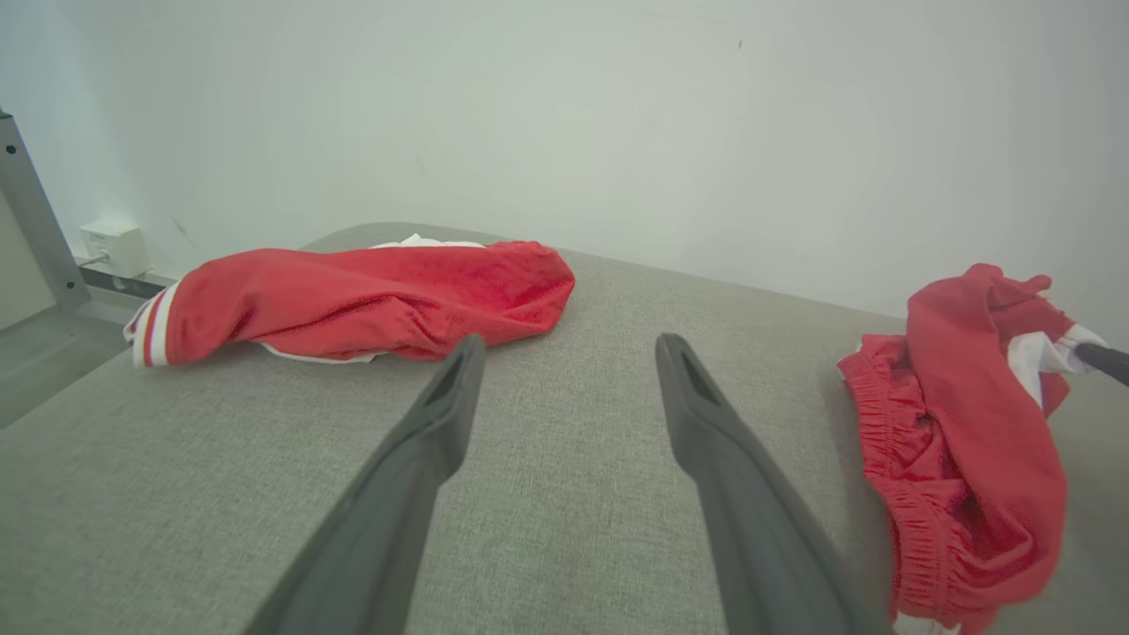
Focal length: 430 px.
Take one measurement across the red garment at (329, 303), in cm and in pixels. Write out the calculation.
True size ≈ 26.4 cm
Edges: (142, 309), (567, 297)
Apparent size = √((567 - 142)² + (309 - 297)²) = 425 px
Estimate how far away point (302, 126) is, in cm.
63.1
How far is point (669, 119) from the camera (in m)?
0.568
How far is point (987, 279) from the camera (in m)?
0.271
